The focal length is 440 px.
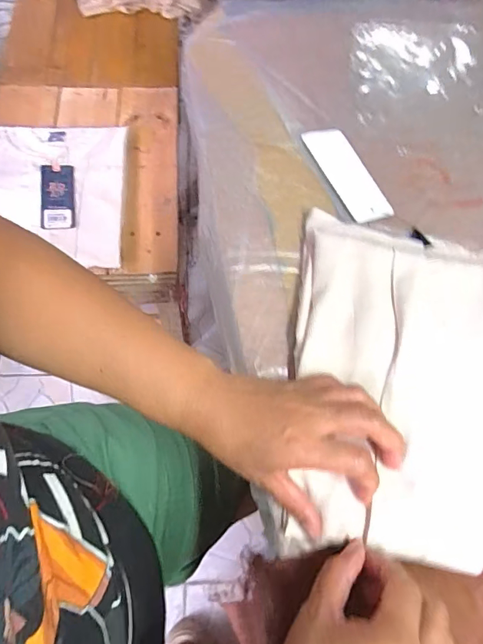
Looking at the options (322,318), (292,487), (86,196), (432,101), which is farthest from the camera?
(86,196)

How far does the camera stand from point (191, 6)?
2.667 ft

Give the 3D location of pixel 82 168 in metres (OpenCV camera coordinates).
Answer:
(-0.237, -0.230, 0.651)

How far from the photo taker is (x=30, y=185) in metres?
0.620

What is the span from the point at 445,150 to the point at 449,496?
1.162 feet

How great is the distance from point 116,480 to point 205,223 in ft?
0.842

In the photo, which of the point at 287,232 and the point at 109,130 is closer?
the point at 287,232

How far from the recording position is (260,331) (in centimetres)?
36.5

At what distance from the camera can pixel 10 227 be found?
0.285 metres

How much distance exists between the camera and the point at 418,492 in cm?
29.8

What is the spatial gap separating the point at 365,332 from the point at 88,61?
72.6cm

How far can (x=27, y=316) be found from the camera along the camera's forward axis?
27.5 cm

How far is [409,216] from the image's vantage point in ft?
1.434

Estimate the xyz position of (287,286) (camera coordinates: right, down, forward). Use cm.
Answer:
(4.1, -3.1, 38.2)

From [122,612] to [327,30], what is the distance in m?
0.614

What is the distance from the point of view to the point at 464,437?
311 millimetres

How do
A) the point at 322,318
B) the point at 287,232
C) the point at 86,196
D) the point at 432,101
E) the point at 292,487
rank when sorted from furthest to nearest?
the point at 86,196 → the point at 432,101 → the point at 287,232 → the point at 322,318 → the point at 292,487

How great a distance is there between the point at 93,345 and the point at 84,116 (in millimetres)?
606

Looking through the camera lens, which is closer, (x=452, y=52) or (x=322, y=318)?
(x=322, y=318)

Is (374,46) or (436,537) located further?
(374,46)

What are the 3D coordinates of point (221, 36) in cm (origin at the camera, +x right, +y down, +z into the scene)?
(-2.4, -34.2, 52.1)

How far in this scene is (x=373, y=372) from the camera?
0.323m

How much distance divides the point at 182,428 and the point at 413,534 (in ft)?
0.554
